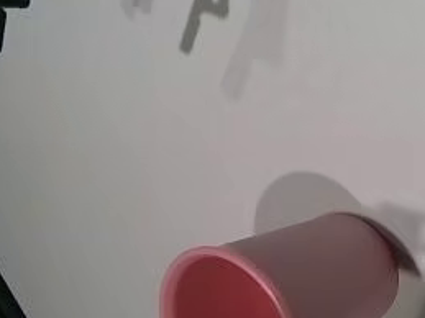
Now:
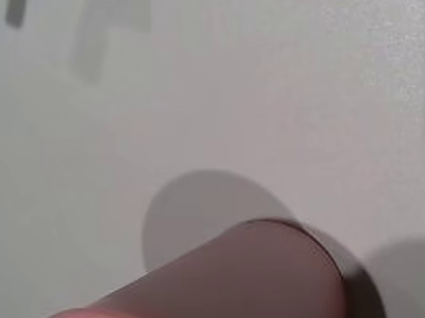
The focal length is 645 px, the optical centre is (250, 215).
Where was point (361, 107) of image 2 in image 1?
[422, 138]
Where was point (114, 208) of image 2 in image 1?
[238, 193]
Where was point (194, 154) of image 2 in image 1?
[301, 159]
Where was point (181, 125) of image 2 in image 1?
[294, 137]
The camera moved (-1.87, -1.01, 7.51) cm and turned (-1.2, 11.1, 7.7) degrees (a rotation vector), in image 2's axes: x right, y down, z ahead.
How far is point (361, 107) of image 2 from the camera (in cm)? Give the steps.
Match in image 1: (422, 138)
Lens distortion: small
With the camera's turn undone = (422, 138) rotated by (1.2, -11.1, -7.7) degrees = (282, 113)
Disparity in x = 282 − 361 = -79 px
Pixels from centre = 282 − 250 = 32 px
Depth = (focal length × move right − pixels from centre × move ahead) ÷ disparity = (645 × (-1.87) − 32 × 7.51) ÷ (-79) = (-1206.15 − 240.32) ÷ (-79) = -1446.47 ÷ (-79) = 18.3 cm
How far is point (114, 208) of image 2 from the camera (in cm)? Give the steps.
Match in image 1: (238, 193)
Lens distortion: small
With the camera's turn undone = (238, 193) rotated by (1.2, -11.1, -7.7) degrees = (107, 189)
Disparity in y = 189 − 208 = -19 px
Pixels from centre = 189 − 215 = -26 px
Depth = (focal length × move down − pixels from centre × move ahead) ÷ disparity = (645 × (-1.01) − (-26) × 7.51) ÷ (-19) = (-651.45 − (-195.26)) ÷ (-19) = -456.19 ÷ (-19) = 24.0 cm
